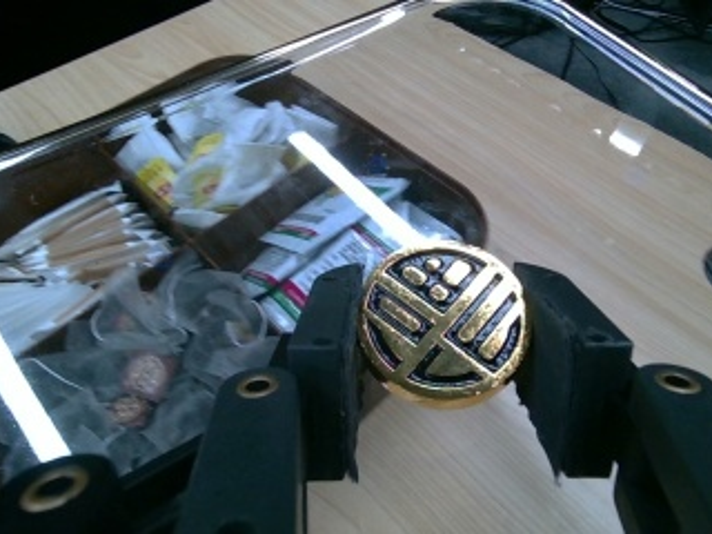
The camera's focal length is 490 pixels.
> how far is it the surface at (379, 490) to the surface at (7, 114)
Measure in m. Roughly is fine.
approximately 0.44 m
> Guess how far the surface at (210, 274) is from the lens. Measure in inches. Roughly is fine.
approximately 10 in
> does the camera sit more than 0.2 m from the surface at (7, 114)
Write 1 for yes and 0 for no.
1
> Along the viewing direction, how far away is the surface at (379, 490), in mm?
approximately 243 mm
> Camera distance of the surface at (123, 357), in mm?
approximately 237 mm
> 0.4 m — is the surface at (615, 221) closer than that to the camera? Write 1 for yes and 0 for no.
1
